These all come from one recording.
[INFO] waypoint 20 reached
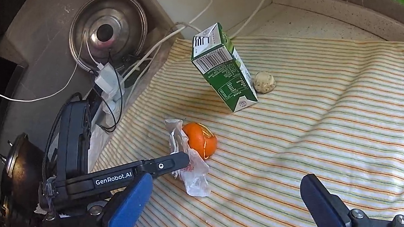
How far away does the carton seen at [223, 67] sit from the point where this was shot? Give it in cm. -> The scene depth at the carton seen at [223, 67] is 20.8 cm.
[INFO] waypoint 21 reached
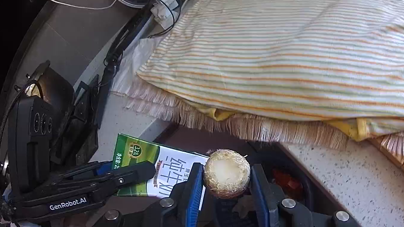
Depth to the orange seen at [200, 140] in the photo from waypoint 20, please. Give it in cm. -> The camera sees the orange seen at [200, 140] in the photo from waypoint 20 at a depth of 21.3 cm.
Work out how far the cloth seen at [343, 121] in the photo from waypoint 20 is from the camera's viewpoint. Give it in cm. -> Measured from the camera, the cloth seen at [343, 121] in the photo from waypoint 20 is 17.6 cm away.
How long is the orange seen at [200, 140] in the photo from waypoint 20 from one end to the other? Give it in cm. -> The maximum extent of the orange seen at [200, 140] in the photo from waypoint 20 is roughly 5.1 cm.
